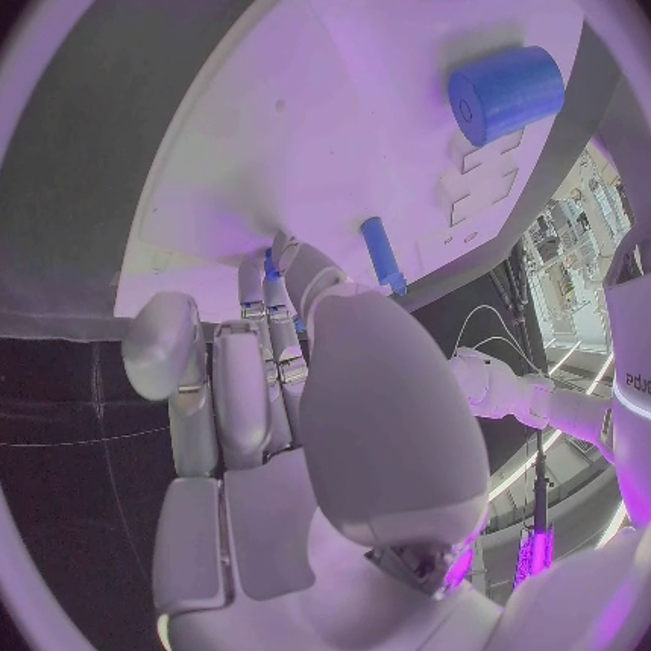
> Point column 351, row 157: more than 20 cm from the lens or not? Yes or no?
No
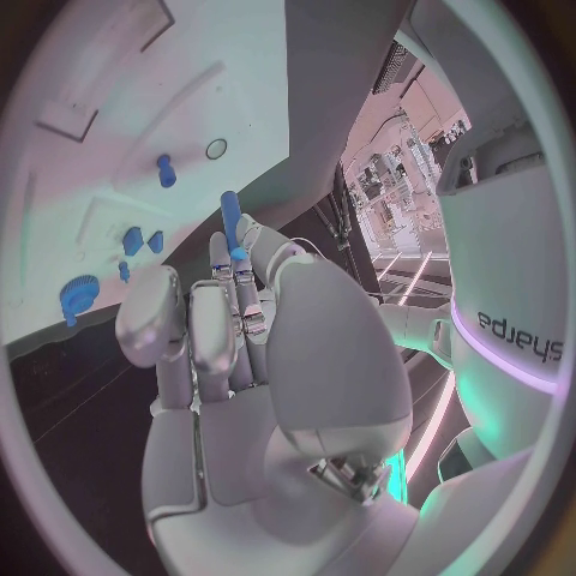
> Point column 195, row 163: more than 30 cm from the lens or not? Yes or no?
No
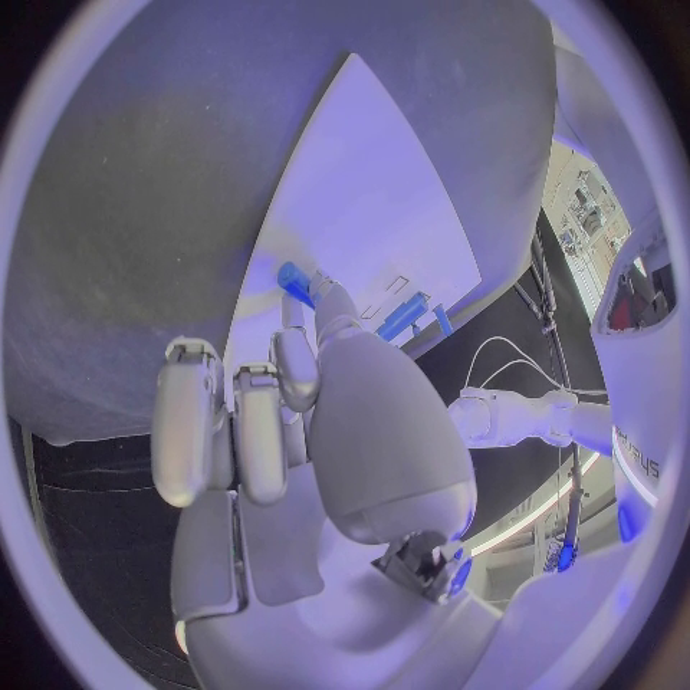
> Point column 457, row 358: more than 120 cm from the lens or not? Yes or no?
No
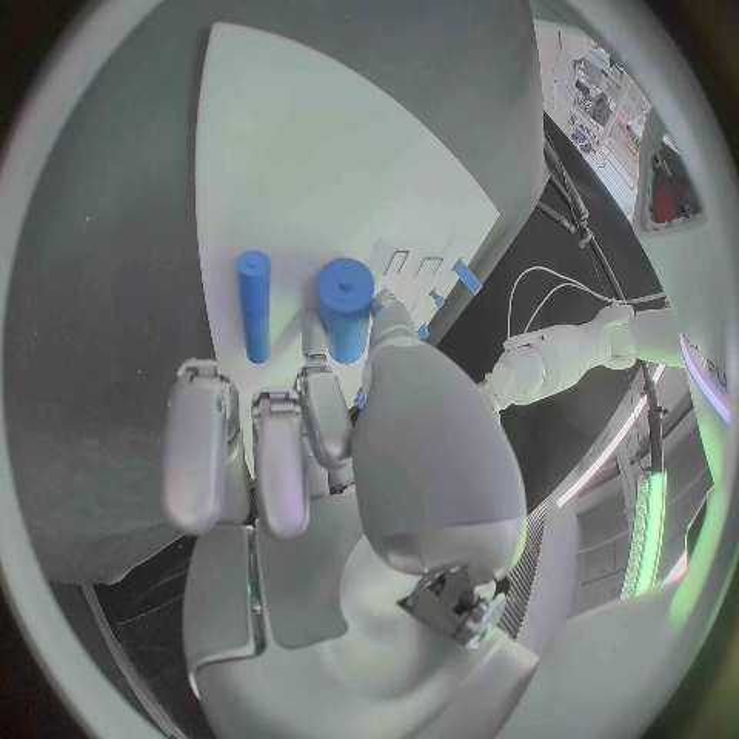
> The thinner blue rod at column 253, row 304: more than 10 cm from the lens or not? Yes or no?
No
